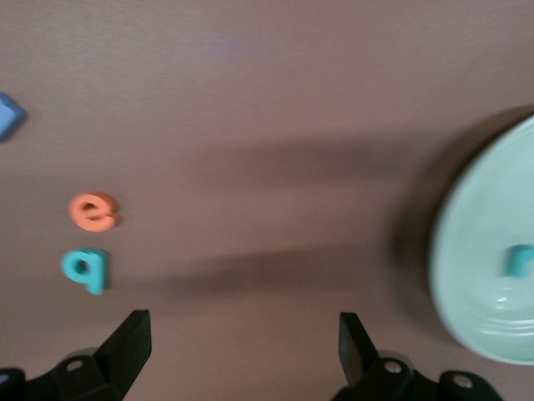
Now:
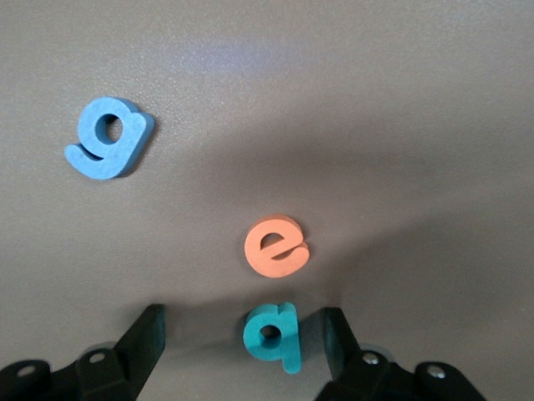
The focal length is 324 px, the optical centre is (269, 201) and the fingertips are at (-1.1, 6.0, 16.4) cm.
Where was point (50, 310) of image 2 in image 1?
out of view
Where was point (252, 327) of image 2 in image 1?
[69, 258]
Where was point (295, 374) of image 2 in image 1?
[97, 295]
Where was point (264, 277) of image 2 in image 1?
[82, 229]
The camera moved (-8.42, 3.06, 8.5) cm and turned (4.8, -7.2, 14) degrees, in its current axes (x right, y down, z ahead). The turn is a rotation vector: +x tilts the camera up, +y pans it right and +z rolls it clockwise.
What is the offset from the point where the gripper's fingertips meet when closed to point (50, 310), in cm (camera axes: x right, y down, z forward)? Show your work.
Same point in image 1: out of view, so can't triangulate
Depth by eye ≈ 14.9 cm
Right of the camera ≈ -10.2 cm
Down from the camera ≈ 5.1 cm
Offset = (right, down, depth) - fingertips = (-10.2, 5.1, 14.9) - (-1.1, 6.0, 16.4) = (-9.1, -0.9, -1.5) cm
Between the fingers? no
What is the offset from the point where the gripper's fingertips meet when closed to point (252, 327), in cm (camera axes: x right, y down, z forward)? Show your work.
Same point in image 1: (69, 258)
Lens distortion: small
With the camera's turn undone = (69, 258) rotated by (-4.8, 7.2, -14) degrees = (139, 322)
Parallax in x = 139 - 252 = -113 px
Pixels from centre = 139 - 269 = -130 px
Depth = (focal length × move right - pixels from centre × move ahead) / parallax = (324 × (-8.42) - (-130) × 8.5) / (-113) = (-2728.08 - (-1105)) / (-113) = -1623.08 / (-113) = 14.4 cm
Right of the camera = (x - centre x) × depth / focal length = (252 - 269) × 14.4 / 324 = -0.8 cm
Down from the camera = (y - centre y) × depth / focal length = (327 - 201) × 14.4 / 324 = 5.6 cm
Offset = (right, down, depth) - fingertips = (-0.8, 5.6, 14.4) - (-1.1, 6.0, 16.4) = (0.3, -0.4, -2.0) cm
Between the fingers? yes
